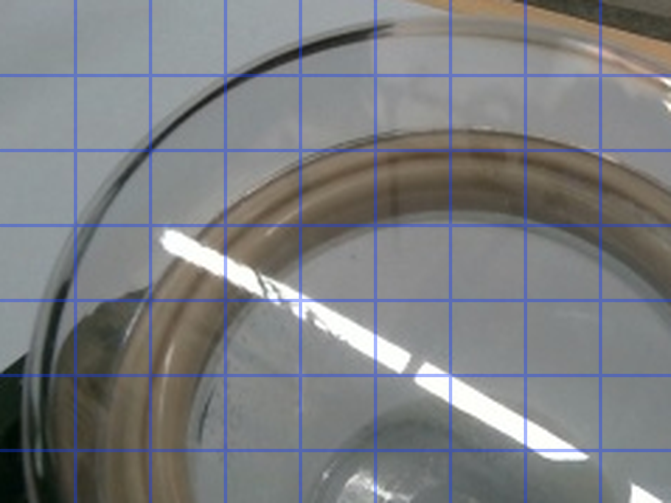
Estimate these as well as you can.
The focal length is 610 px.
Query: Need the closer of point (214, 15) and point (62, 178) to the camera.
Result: point (62, 178)
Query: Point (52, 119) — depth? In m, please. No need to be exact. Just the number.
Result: 0.27
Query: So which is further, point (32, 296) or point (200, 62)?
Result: point (200, 62)
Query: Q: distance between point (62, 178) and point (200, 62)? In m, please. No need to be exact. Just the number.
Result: 0.08
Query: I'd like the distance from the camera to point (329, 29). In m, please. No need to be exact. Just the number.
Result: 0.28
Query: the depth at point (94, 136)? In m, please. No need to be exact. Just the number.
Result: 0.26
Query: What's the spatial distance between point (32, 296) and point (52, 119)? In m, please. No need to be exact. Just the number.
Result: 0.09
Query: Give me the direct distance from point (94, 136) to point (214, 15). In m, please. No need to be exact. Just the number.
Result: 0.09
